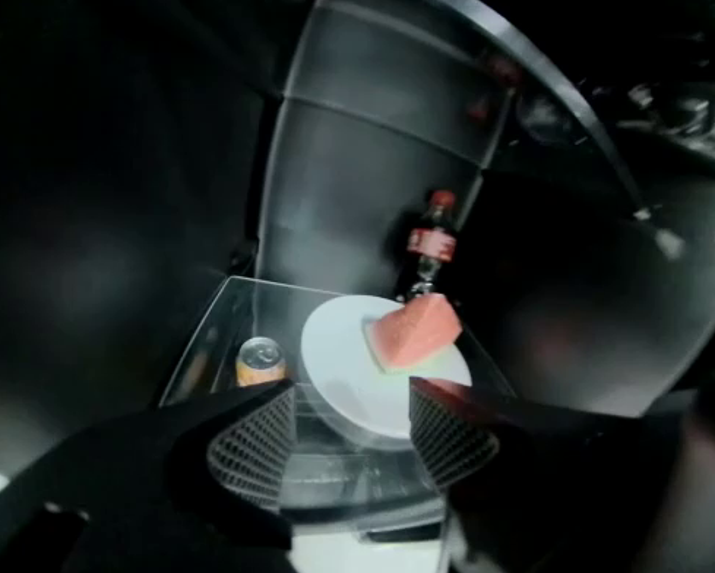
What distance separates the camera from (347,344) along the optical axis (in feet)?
0.582

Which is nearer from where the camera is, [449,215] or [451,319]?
[451,319]

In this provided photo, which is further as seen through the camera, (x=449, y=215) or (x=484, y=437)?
(x=449, y=215)

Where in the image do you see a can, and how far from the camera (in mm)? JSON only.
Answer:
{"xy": [259, 361], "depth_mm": 251}

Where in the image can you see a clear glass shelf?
(224,317)

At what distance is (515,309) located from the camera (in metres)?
0.216

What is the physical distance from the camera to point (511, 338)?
0.217 m

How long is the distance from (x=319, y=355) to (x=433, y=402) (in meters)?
0.101

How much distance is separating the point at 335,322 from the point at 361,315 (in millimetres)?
30

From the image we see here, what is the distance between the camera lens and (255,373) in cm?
24.4

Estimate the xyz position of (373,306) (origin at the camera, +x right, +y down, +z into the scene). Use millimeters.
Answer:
(16, 20, 221)

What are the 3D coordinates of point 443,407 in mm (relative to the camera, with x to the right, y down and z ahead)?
(30, 42, 69)

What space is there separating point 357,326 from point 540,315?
0.185 metres

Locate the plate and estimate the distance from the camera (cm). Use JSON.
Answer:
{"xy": [344, 376], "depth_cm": 15.2}

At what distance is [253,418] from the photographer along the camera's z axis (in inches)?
2.48

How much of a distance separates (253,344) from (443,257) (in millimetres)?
260

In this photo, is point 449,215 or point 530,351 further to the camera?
point 449,215

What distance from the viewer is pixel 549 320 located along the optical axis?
0.578 feet

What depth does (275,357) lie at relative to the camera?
10.40 inches

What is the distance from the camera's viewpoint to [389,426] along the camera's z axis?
0.441 feet
